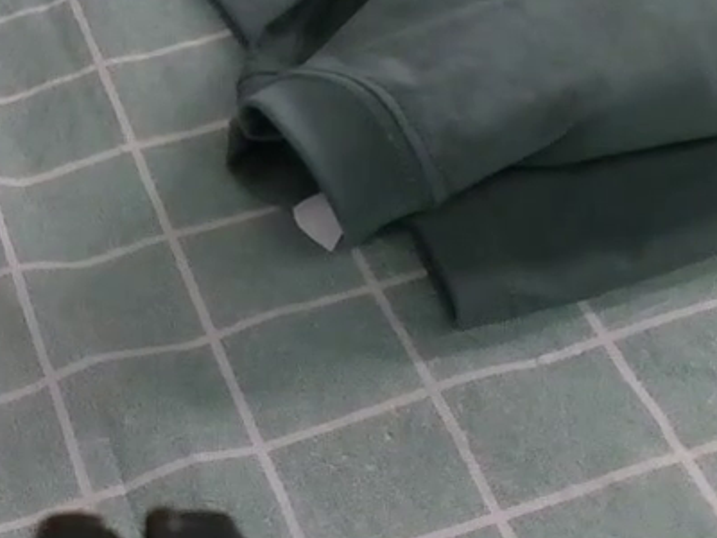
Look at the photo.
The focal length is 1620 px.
In this image, the depth of the spot at (431, 83) is roughly 0.414m.
The z-distance from the camera to the spot at (103, 255) is 0.460m.
The spot at (348, 51) appears at a camera distance of 0.447m.
Looking through the camera, the spot at (6, 361) is about 0.436m away.
The depth of the spot at (217, 260) is 0.456m.
